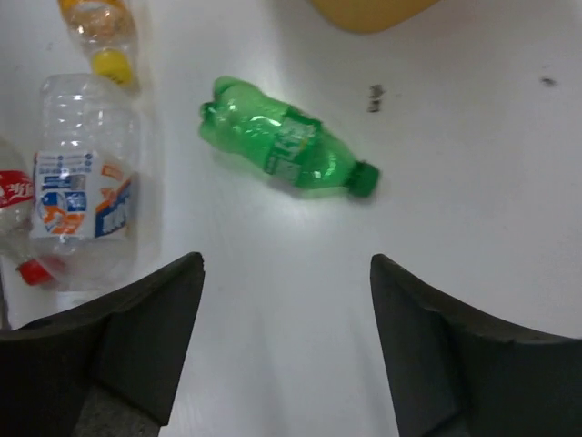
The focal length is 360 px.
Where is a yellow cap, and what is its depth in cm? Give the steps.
Position in the image: (110, 63)
Edge pixels: (108, 77), (120, 52)
Size in pixels = √((120 − 108)² + (77 − 52)²) = 28 px
True size ≈ 2.6 cm
Depth = focal length × true size ÷ size in pixels = 360 × 2.6 ÷ 28 = 33.4 cm
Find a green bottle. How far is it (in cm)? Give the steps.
Position in the image: (247, 123)
Edge pixels: (209, 103), (374, 187)
Size in pixels = √((374 − 209)² + (187 − 103)²) = 185 px
True size ≈ 15.4 cm
Depth = focal length × true size ÷ size in pixels = 360 × 15.4 ÷ 185 = 30.0 cm
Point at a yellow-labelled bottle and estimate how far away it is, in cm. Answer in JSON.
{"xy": [102, 25], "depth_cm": 32.8}
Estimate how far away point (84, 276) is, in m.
0.313
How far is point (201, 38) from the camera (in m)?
0.357
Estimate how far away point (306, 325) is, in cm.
31.2
